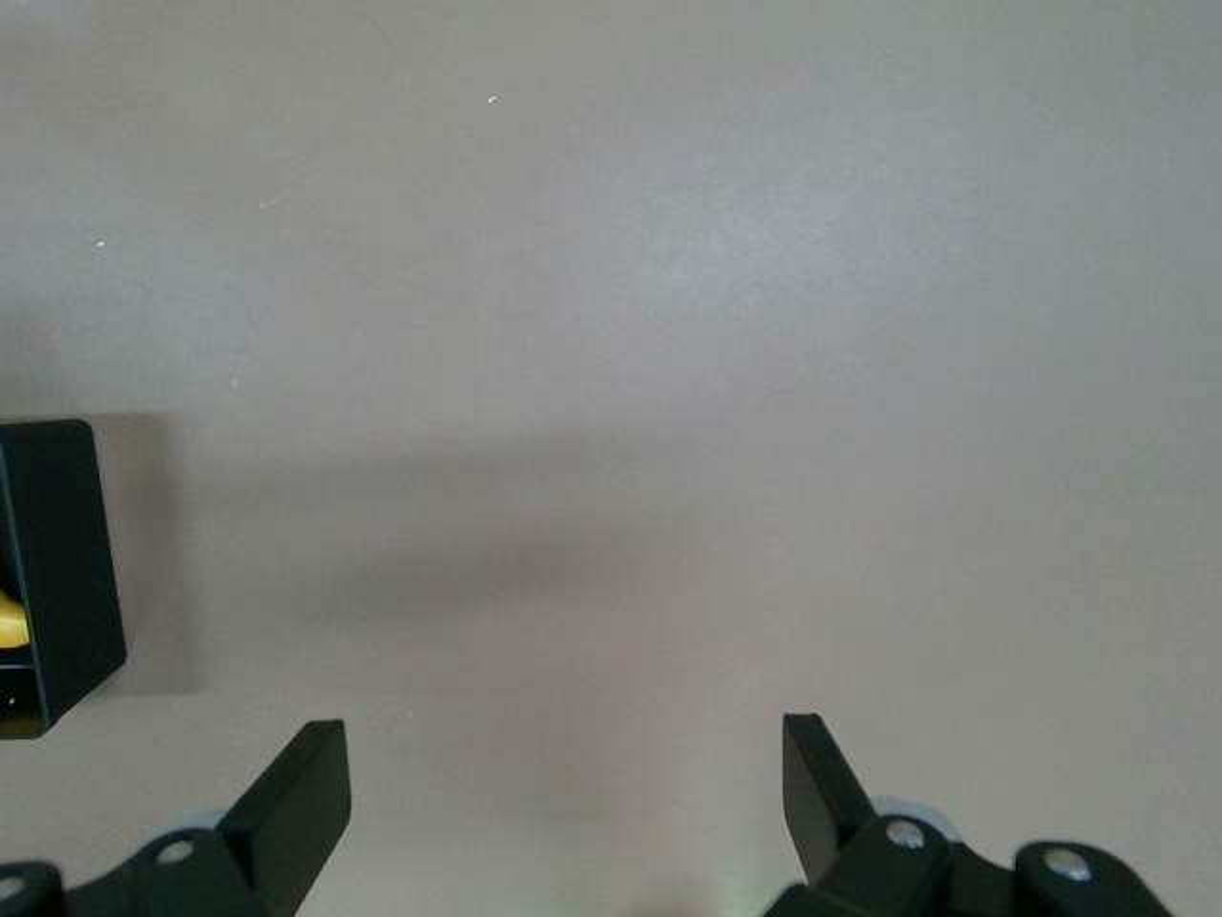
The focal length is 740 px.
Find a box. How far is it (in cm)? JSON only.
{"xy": [58, 575], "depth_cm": 55.8}
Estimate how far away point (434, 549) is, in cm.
62.9
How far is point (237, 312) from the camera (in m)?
0.60
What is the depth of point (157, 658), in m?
0.66
